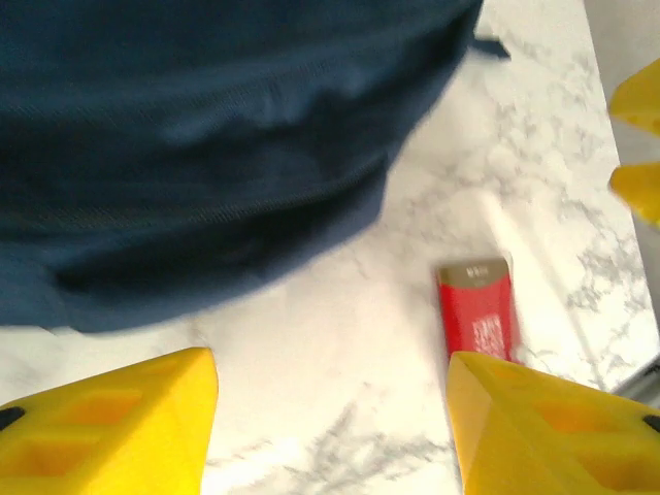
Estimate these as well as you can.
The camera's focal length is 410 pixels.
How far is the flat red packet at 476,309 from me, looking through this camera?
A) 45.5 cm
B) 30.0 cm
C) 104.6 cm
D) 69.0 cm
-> B
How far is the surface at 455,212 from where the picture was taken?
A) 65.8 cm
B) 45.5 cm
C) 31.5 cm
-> C
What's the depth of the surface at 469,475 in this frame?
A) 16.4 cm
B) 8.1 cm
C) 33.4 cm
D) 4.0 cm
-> B
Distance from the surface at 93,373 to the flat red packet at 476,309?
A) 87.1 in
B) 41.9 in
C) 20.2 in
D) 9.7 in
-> D
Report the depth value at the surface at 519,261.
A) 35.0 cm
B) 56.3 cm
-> A
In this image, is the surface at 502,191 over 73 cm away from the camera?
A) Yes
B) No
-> B
